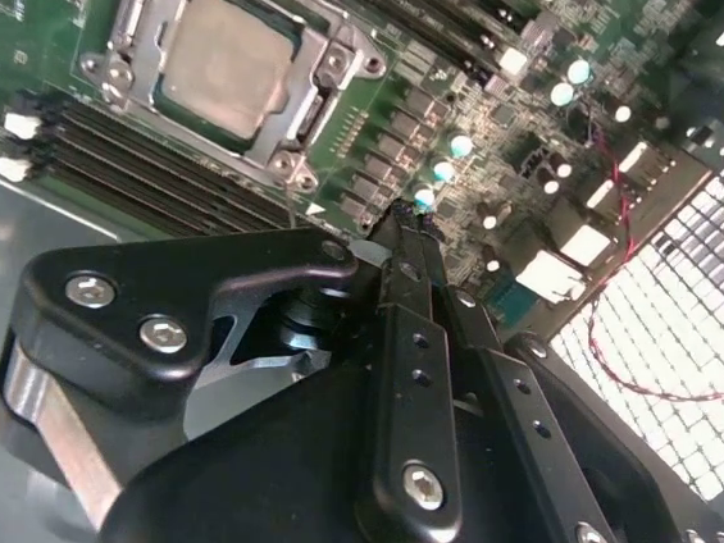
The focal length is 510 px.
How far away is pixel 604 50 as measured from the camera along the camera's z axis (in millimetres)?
183

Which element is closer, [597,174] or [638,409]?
[638,409]

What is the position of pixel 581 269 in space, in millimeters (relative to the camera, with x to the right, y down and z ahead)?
(88, -1, 202)

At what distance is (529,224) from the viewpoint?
215mm

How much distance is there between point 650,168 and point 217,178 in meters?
0.174

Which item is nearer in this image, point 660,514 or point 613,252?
point 660,514

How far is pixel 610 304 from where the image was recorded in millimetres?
189

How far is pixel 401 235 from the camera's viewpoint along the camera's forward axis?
14.0cm

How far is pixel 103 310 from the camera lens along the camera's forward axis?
0.069 meters

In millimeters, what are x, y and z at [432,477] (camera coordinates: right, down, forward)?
(9, 26, 64)

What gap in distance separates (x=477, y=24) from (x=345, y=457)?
0.162m

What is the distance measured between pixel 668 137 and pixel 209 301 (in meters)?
0.187

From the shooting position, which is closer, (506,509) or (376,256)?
(506,509)

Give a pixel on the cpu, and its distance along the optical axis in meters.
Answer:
(226, 63), 0.186 meters

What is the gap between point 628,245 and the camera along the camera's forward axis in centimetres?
18.9

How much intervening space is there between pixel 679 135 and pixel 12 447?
219mm

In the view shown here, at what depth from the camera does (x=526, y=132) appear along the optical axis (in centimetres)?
20.1

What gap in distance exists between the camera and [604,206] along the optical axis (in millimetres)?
199
